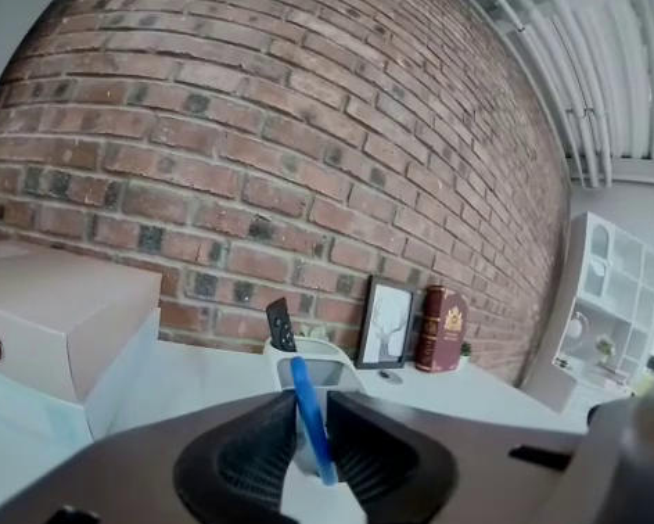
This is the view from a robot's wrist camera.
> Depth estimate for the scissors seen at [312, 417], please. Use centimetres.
8.3 cm
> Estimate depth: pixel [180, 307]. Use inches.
11.9 in
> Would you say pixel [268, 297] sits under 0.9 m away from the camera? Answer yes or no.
yes
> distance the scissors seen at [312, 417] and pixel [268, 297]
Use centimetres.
30.1 cm
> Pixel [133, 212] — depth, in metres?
0.256 m
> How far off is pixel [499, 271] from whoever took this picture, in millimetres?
735 mm
